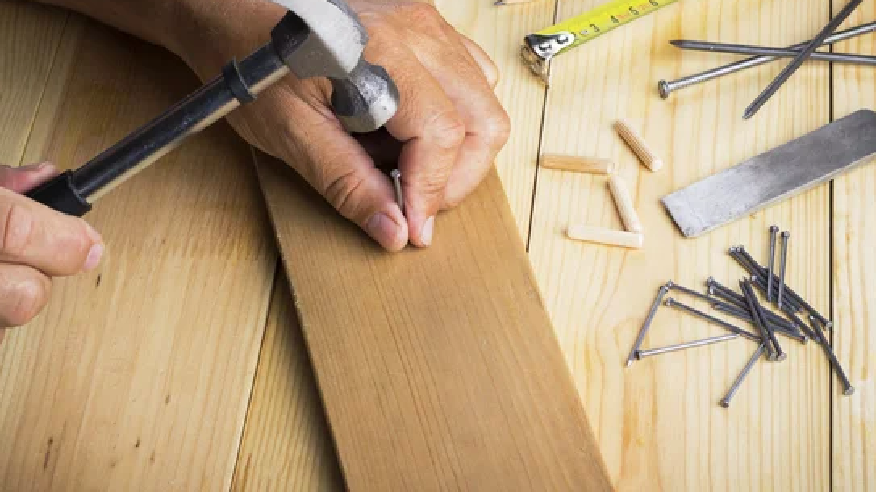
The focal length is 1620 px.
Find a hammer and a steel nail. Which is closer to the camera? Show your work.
Hammer: at (241, 81), depth ≈ 59.9 cm
Steel nail: at (818, 41), depth ≈ 80.0 cm
Depths: 59.9 < 80.0
Closer to the camera: hammer
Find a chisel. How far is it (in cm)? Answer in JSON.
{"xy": [784, 171], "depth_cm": 75.6}
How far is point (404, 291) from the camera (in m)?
0.706
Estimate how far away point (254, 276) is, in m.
0.743
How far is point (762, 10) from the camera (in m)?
0.825
